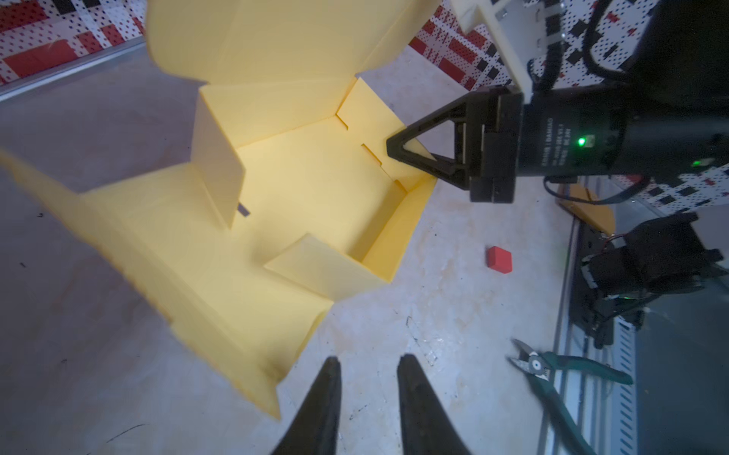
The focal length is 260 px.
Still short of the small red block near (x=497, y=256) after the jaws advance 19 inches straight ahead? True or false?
false
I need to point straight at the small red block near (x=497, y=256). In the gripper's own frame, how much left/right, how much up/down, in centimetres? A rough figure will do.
19 centimetres to the right, 13 centimetres down
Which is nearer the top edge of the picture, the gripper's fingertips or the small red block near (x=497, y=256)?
the small red block near (x=497, y=256)
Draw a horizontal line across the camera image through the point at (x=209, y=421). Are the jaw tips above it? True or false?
true
